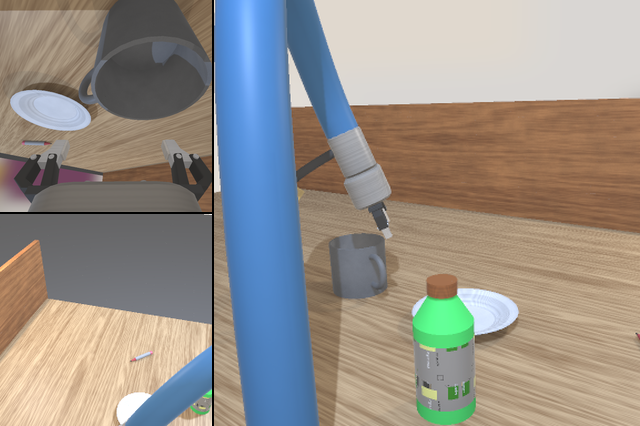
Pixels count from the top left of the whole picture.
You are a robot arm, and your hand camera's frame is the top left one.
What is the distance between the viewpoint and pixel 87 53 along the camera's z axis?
177 mm

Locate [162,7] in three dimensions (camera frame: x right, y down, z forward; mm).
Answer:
(40, -70, 93)

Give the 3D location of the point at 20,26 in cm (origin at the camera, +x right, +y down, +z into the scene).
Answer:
(-9.4, -8.8, 15.9)

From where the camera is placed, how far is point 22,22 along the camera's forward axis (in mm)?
155

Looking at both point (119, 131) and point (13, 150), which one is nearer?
point (119, 131)

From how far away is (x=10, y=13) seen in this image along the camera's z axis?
149mm

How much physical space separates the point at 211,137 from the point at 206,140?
2.4 cm

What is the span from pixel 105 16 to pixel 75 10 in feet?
0.099

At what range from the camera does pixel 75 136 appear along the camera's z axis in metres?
0.410

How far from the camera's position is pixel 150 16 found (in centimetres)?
8.4

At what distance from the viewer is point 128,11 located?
0.098m

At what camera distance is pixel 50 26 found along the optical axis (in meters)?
0.155

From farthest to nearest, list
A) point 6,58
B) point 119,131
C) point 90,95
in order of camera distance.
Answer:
point 119,131, point 6,58, point 90,95

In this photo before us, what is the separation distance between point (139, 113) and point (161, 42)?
8.6cm

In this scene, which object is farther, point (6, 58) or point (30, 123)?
point (30, 123)

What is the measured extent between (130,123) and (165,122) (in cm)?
8.0

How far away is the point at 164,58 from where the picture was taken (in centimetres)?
16.5
